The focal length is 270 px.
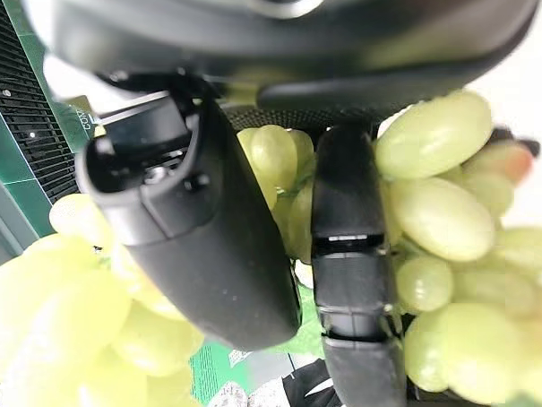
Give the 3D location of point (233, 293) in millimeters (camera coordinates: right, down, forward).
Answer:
(-10, 23, 69)

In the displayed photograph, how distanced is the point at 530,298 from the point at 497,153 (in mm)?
57

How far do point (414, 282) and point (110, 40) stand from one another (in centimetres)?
9.3

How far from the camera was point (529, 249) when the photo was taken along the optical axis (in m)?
0.093

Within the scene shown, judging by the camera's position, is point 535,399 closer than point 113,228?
No

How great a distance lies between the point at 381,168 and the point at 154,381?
3.86 inches

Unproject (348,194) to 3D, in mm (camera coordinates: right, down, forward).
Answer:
(22, -3, 76)

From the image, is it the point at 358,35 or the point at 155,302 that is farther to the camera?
the point at 155,302

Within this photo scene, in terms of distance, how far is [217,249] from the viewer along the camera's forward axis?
6.1 cm

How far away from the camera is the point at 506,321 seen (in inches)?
3.11

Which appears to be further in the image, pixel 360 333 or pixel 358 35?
pixel 360 333

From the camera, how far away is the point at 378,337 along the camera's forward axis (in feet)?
0.256

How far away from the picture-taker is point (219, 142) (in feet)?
0.190

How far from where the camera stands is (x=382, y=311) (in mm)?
77

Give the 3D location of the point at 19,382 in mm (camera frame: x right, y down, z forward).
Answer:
(-68, 49, 72)

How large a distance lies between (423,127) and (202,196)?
0.207 ft

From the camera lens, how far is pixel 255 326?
79 mm

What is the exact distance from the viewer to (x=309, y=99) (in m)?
0.063

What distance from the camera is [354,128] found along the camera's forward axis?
7.8cm

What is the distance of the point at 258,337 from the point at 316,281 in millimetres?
26

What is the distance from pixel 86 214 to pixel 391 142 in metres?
0.096
